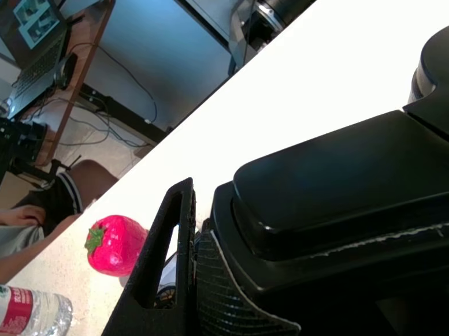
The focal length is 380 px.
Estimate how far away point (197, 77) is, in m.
1.780
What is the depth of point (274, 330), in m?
0.069
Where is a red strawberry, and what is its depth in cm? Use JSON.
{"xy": [115, 241], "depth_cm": 44.3}
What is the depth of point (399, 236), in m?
0.064
